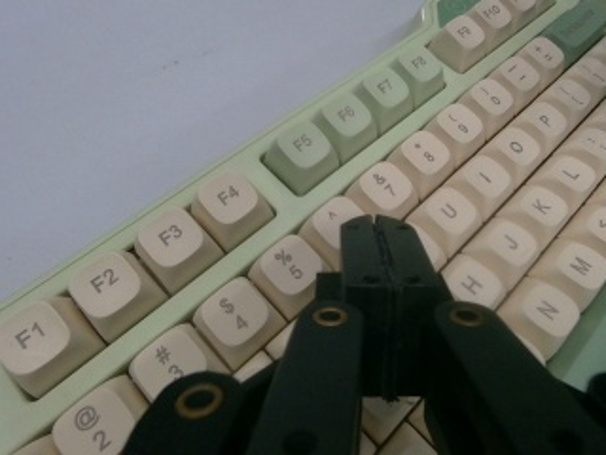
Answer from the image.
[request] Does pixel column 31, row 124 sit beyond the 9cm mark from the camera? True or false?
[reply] true
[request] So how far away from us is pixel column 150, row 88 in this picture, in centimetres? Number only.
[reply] 19.1
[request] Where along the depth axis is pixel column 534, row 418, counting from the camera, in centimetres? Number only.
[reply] 4.8
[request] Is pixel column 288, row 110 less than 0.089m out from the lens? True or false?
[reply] false
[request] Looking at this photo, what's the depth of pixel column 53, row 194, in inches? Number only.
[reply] 6.6
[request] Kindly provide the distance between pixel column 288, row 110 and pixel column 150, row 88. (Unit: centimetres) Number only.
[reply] 6.5
